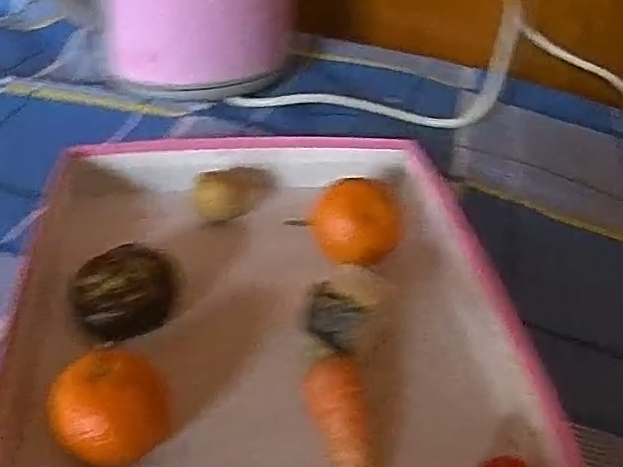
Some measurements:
> Which piece, left or right, would the tapered carrot land in if the picture were sliced top to bottom at a point between the dark glossy striped ball-shaped fruit located at (125, 294) and the tapered carrot?
a. right
b. left
a
> Switching this landscape shot to portrait by rotating it 90 degrees to the right, is the tapered carrot below or above the dark glossy striped ball-shaped fruit located at (125, 294)?
a. above
b. below
b
> Which way should the wrist camera pan, right or left, to push the shallow rectangular tray located at (501, 315) out of the image soonest?
a. right
b. left
b
> A scanner reads this picture one horizontal line at a time, beginning with the top line. Which of the tapered carrot or the dark glossy striped ball-shaped fruit located at (125, 294) does it reach first?
a. the dark glossy striped ball-shaped fruit
b. the tapered carrot
a
